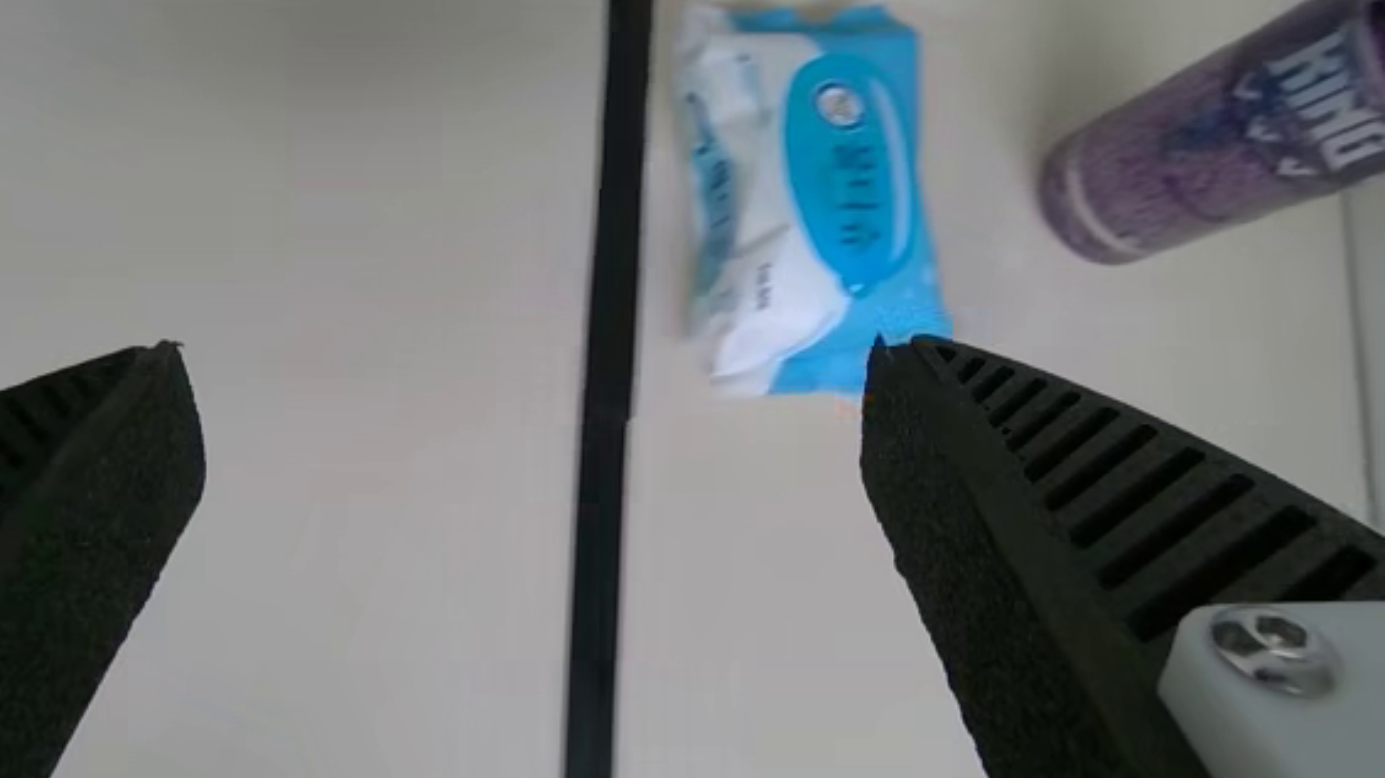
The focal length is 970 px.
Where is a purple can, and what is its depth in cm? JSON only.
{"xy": [1214, 126], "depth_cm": 29.3}
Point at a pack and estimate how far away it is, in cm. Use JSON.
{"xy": [806, 197], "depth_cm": 31.0}
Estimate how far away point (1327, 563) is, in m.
0.072
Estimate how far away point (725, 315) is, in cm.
31.6
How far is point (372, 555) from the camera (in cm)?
32.3
